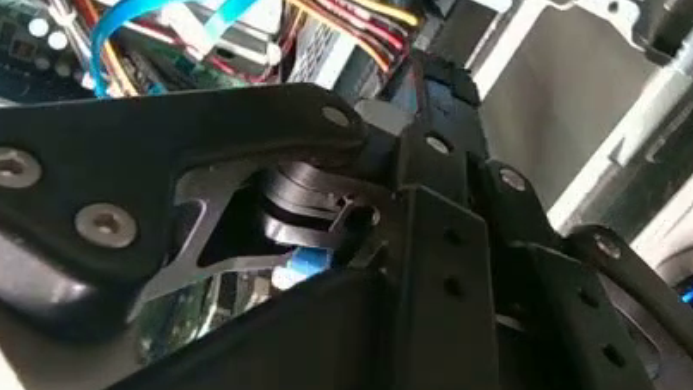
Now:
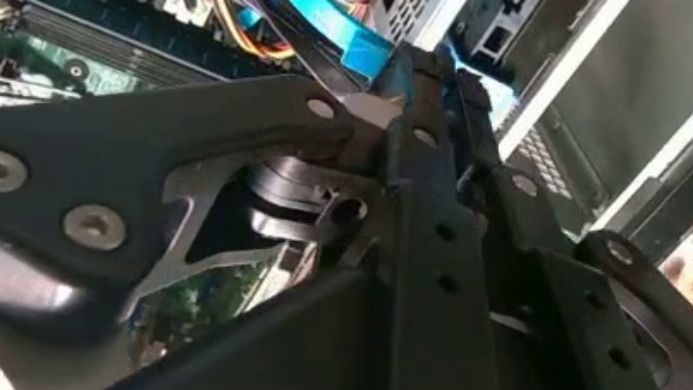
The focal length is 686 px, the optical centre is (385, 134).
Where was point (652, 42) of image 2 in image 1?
[551, 111]
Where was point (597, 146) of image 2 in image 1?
hidden
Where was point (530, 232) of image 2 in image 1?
on the gripper
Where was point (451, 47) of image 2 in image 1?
hidden
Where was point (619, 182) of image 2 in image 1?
hidden
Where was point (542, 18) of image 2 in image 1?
hidden
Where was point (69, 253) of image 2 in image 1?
on the gripper
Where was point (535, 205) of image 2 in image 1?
on the gripper
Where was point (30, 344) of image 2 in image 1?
on the gripper
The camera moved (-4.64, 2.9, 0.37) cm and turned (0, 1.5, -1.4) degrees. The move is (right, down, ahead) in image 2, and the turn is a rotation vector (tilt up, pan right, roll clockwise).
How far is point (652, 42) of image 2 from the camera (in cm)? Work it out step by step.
Match in image 1: (551, 111)
Lens distortion: small
With the camera's turn undone = (551, 111) rotated by (0, -1.5, 1.4) degrees = (533, 115)
Disparity in x = 533 - 652 = -119 px
Pixels from centre = 533 - 385 = 148 px
Depth = (focal length * move right - pixels from centre * move ahead) / disparity = (686 * (-4.64) - 148 * 0.37) / (-119) = (-3183.04 - 54.76) / (-119) = -3237.8 / (-119) = 27.2 cm
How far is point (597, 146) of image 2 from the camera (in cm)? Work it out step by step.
Match in image 1: hidden, so can't triangulate
Depth by eye ≈ 27.6 cm
